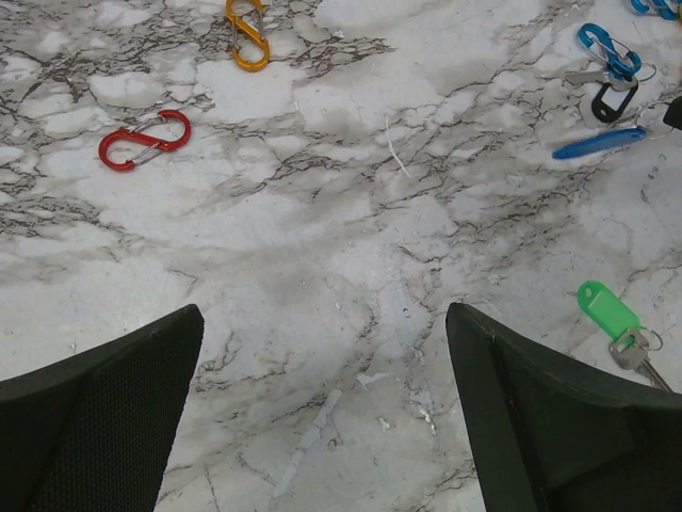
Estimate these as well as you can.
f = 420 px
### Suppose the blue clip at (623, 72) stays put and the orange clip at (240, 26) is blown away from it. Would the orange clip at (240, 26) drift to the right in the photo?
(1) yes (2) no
2

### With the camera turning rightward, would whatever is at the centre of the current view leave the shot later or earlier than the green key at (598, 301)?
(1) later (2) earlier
2

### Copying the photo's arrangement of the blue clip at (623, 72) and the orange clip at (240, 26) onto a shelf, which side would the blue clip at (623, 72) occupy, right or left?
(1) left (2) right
2

